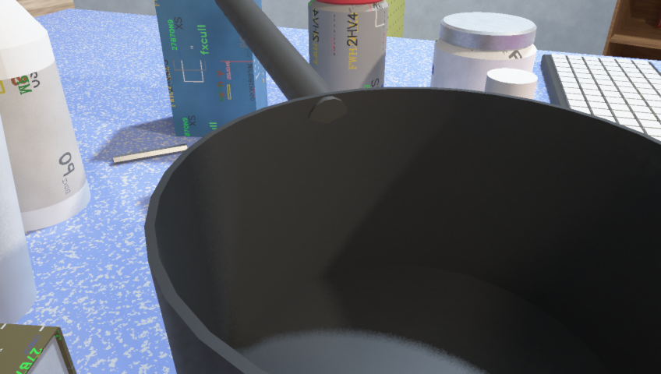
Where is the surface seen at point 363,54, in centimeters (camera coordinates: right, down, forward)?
(3.0, -11.9, 46.4)

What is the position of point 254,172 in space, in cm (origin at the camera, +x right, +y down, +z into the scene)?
(-3.6, -0.7, 24.4)

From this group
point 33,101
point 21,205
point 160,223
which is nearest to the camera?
point 160,223

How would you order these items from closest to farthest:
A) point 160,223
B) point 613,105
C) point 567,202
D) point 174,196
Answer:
1. point 160,223
2. point 174,196
3. point 567,202
4. point 613,105

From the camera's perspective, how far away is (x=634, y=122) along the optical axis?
18.70 inches

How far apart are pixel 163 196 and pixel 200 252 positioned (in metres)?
0.05

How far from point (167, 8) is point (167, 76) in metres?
0.06

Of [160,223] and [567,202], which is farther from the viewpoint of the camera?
[567,202]

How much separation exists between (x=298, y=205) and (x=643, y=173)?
159 mm

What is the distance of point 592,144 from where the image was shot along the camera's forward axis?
235 mm

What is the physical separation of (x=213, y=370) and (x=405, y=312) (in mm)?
177

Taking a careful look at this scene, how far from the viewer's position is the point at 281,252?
0.28 m

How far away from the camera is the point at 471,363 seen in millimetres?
251

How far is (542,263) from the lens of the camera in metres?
0.28

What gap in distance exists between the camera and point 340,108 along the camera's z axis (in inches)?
10.23

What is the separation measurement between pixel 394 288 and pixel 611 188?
12.5 centimetres

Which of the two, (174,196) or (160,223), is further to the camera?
(174,196)

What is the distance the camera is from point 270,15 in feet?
8.45

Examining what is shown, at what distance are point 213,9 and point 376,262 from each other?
0.25 metres

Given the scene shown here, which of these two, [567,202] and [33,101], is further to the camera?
[33,101]

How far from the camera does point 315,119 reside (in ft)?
0.84

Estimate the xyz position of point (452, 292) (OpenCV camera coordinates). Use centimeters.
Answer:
(6.9, 6.0, 29.5)

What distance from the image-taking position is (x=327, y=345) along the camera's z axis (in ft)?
0.86
